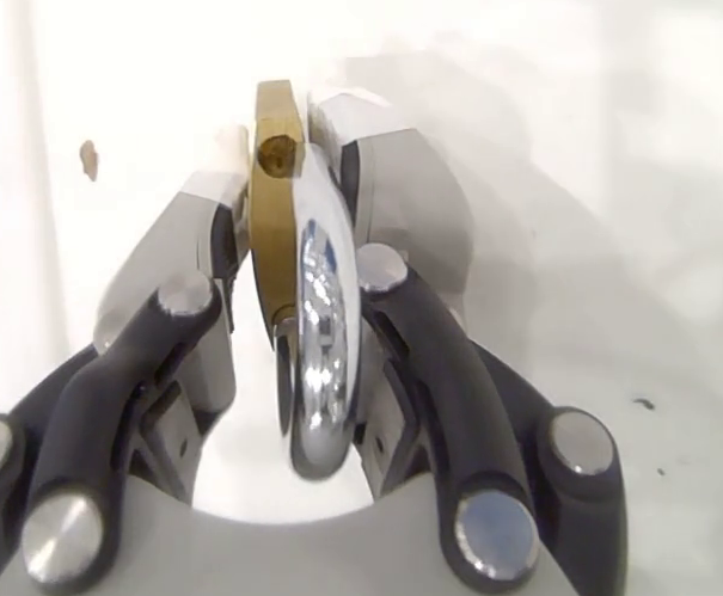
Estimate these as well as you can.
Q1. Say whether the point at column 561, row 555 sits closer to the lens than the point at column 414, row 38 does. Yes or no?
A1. Yes.

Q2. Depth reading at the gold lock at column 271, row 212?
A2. From the look of it, the gold lock at column 271, row 212 is 9.7cm from the camera.

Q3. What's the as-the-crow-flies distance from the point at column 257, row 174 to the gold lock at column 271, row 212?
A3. The vector from the point at column 257, row 174 to the gold lock at column 271, row 212 has a length of 0.7cm.

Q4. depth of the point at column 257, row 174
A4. The picture puts the point at column 257, row 174 at a depth of 9.7cm.

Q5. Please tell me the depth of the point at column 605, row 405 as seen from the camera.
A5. The point at column 605, row 405 is at a depth of 12.4cm.

